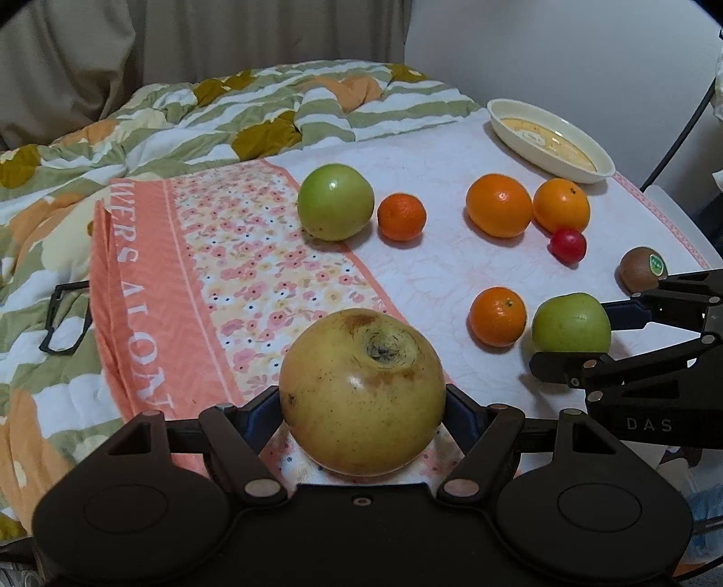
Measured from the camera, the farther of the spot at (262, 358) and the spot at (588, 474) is the spot at (262, 358).
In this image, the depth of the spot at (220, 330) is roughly 0.196 m.
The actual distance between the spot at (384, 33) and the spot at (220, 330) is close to 1.565 m.
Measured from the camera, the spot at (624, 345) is 0.214 m away.
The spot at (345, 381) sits 0.111 m from the camera.
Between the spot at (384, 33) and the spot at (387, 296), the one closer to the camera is the spot at (387, 296).
